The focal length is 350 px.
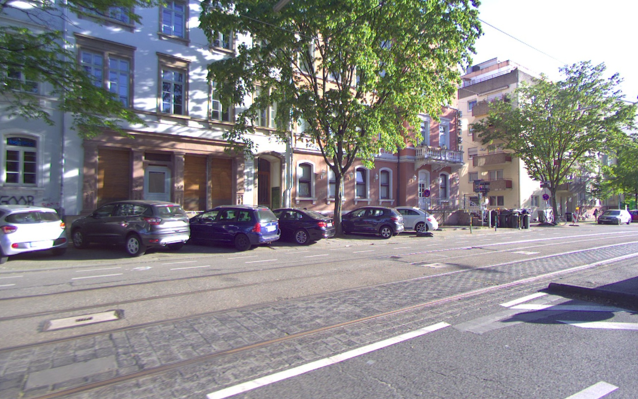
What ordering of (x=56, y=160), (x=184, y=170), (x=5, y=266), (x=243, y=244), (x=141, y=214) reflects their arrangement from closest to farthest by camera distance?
(x=5, y=266) < (x=141, y=214) < (x=243, y=244) < (x=56, y=160) < (x=184, y=170)

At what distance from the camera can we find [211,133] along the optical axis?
60.9 feet

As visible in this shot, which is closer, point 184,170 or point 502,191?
point 184,170

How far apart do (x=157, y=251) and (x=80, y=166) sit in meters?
6.80

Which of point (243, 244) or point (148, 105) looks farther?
point (148, 105)

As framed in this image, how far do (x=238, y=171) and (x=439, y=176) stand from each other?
17065 millimetres

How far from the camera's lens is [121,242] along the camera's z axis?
37.5ft

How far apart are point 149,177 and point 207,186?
8.90 feet

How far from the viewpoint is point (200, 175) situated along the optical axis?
60.7 feet

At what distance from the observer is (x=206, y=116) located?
18.4 meters

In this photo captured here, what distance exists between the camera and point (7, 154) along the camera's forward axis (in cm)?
1747

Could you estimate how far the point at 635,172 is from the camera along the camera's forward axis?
43955 mm

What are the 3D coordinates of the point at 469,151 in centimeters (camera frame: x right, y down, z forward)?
(1802, -550, 4127)

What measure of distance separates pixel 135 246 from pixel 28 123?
26.4ft

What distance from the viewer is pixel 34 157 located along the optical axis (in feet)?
59.5

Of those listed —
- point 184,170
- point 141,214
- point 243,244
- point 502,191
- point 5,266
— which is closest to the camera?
point 5,266

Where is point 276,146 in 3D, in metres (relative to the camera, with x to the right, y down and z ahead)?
(-2.51, -3.01, 20.70)

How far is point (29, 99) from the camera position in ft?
47.6

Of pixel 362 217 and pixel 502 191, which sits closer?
pixel 362 217

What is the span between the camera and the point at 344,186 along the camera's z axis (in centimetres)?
2348

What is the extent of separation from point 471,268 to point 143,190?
1531 centimetres

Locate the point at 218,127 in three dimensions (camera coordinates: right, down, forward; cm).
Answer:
(-535, -371, 1879)

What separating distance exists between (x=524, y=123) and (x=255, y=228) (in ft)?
96.3
